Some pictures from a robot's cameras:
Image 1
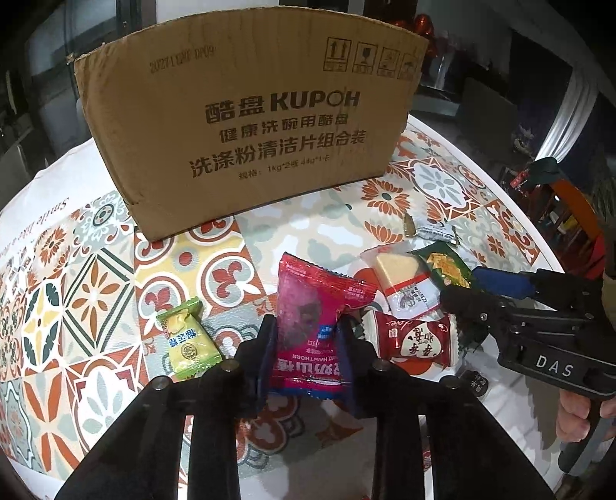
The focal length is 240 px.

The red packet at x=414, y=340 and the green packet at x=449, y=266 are 7cm apart.
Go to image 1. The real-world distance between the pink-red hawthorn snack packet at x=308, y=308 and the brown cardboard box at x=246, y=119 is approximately 11cm.
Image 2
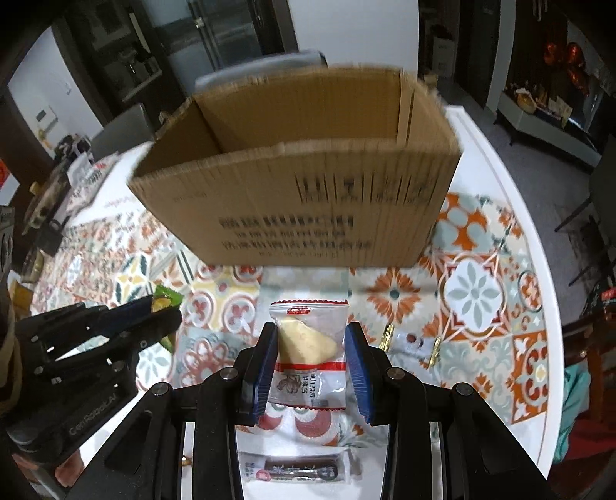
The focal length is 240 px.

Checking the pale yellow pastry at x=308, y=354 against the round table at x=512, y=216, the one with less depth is the pale yellow pastry.
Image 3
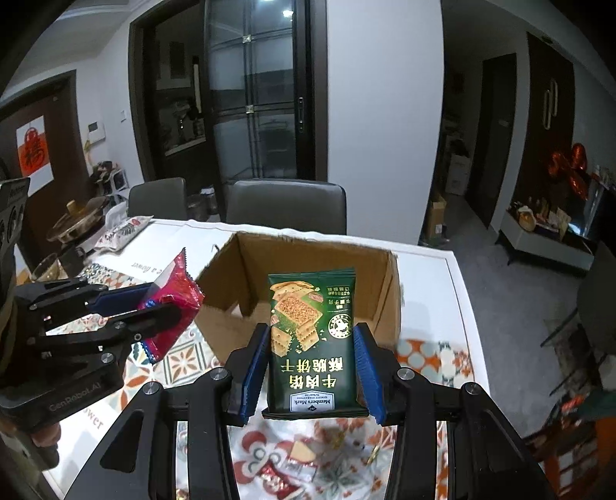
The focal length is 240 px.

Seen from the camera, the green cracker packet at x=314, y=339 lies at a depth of 11cm.
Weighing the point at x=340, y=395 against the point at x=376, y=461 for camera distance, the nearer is the point at x=340, y=395.
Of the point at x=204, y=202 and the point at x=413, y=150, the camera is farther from the point at x=204, y=202.
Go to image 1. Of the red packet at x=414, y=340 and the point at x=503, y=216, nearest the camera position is the red packet at x=414, y=340.
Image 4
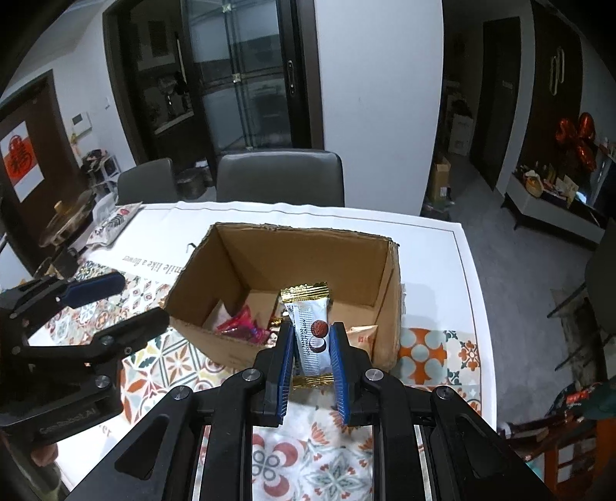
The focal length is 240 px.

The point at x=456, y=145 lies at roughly 252cm from the camera.
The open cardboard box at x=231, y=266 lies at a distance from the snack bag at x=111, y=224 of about 58cm.
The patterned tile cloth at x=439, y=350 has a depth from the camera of 31cm.
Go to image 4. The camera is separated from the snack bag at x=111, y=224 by 56cm.
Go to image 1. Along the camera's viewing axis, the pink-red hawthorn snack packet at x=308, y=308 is 12cm out.
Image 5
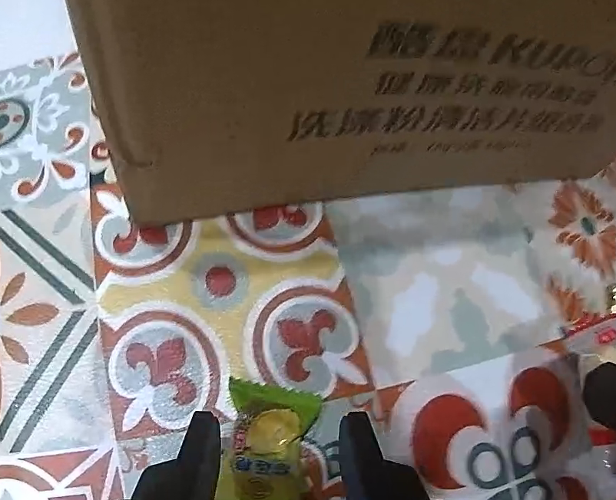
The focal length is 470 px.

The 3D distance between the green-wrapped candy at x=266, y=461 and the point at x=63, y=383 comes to 8cm.
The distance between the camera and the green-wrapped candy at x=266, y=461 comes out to 13cm.
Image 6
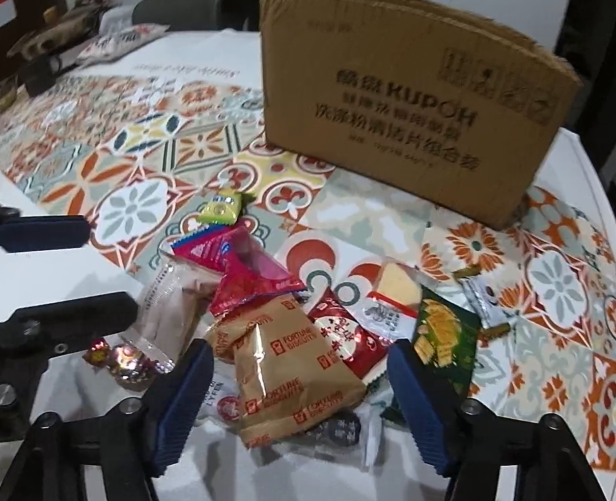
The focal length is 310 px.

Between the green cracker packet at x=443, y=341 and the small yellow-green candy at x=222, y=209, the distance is 17cm.
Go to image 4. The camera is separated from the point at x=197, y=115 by 121cm.
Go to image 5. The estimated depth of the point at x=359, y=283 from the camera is 18cm.
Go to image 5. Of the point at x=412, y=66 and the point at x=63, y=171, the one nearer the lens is the point at x=412, y=66.
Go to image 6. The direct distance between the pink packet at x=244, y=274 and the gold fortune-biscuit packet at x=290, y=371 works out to 6cm.
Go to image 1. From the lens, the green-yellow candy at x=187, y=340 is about 11cm away.
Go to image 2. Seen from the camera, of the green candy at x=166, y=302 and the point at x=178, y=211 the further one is the point at x=178, y=211.
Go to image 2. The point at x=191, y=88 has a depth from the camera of 107cm.
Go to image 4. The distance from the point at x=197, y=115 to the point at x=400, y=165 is 132cm.
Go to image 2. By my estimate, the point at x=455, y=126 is 34cm from the camera.
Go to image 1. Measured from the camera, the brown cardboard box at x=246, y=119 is 12cm away.
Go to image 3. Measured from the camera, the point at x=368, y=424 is 26cm away.
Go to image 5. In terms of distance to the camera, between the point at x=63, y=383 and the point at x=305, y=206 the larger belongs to the point at x=305, y=206.
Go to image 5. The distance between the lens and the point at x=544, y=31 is 11cm.
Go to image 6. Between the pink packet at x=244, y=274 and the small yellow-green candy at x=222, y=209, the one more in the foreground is the pink packet.
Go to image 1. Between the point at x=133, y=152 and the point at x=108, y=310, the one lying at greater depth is the point at x=108, y=310.
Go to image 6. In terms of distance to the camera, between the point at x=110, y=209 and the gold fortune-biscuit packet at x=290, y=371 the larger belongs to the point at x=110, y=209.
